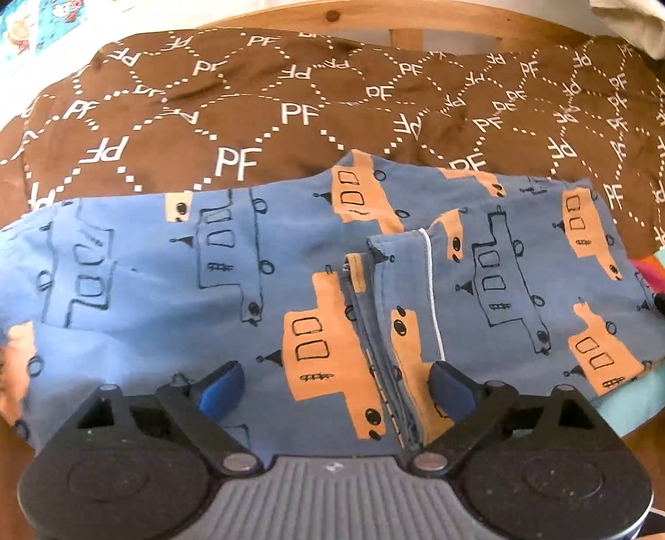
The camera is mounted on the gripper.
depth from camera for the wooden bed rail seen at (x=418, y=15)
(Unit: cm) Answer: 35.5cm
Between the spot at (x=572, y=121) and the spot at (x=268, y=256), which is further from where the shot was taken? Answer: The spot at (x=572, y=121)
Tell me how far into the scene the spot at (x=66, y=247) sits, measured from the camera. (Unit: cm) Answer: 14.2cm
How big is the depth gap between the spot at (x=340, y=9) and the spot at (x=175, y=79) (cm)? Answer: 9.1cm
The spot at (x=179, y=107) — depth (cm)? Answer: 23.6cm
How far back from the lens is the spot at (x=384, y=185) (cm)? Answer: 23.6cm
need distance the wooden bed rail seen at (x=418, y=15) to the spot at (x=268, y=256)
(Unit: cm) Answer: 43.3cm
